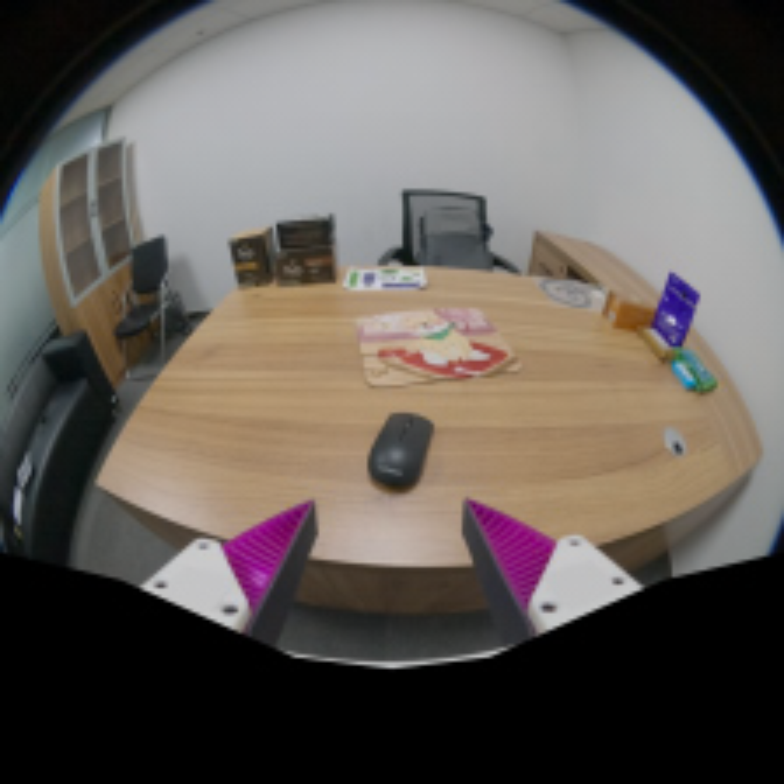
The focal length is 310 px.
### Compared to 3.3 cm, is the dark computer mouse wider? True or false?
True.

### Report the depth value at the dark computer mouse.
About 32.2 cm.

